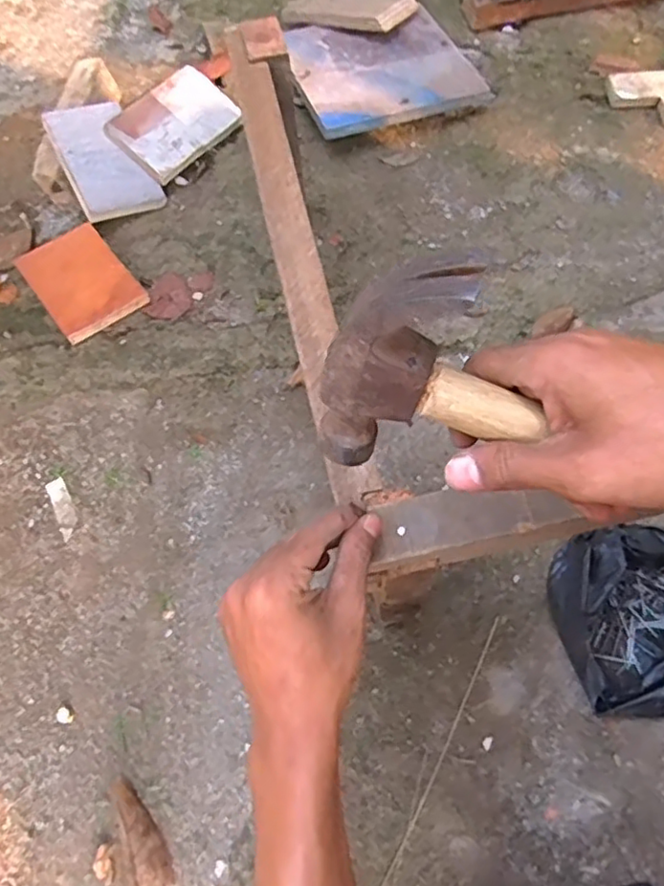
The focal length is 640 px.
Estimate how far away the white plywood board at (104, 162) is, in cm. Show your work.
Opposite edges: (77, 108), (130, 215)
Real size ≈ 16.6 cm
Size in pixels = √((130 - 77)² + (215 - 108)²) = 119 px
Distance = focal length × real size / size in pixels = 640 × 16.6 / 119 = 89.3 cm
